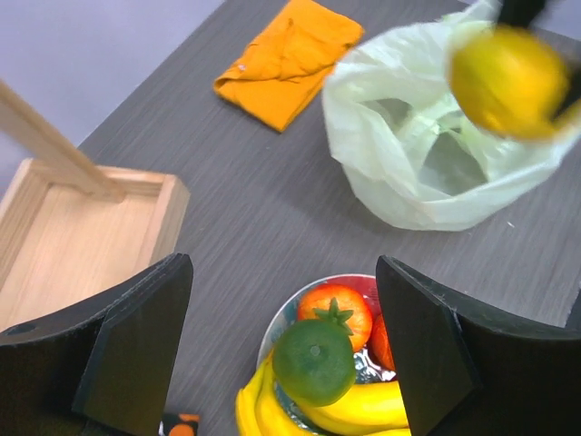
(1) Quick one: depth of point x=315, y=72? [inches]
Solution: Close to 22.1 inches.
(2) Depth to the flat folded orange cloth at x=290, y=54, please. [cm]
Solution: Approximately 54.8 centimeters.
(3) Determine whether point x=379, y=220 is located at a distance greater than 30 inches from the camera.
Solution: No.
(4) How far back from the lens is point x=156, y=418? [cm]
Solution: Around 11.1 centimeters.
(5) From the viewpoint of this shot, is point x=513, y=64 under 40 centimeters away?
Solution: Yes.
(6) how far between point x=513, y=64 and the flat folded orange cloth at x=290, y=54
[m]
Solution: Roughly 0.449 meters.
